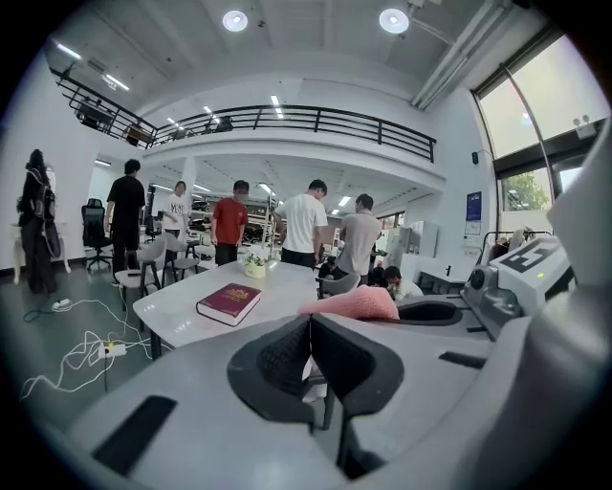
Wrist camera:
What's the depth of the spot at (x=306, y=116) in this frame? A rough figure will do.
approx. 2.4 m
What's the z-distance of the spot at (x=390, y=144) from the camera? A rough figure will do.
approx. 2.4 m
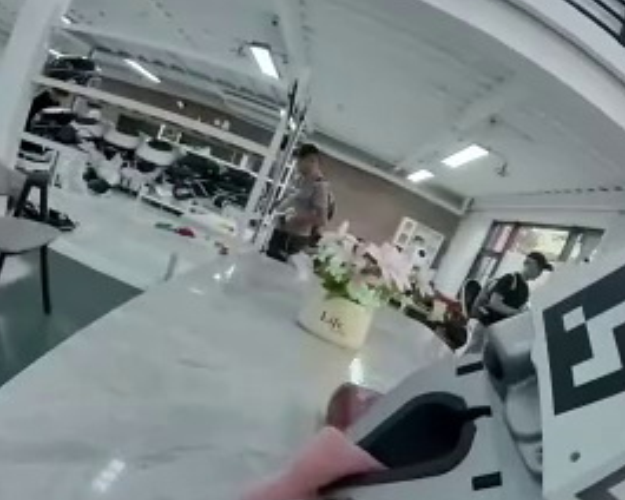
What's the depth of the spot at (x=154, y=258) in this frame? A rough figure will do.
approx. 3.0 m
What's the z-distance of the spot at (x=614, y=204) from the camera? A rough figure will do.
approx. 3.2 m
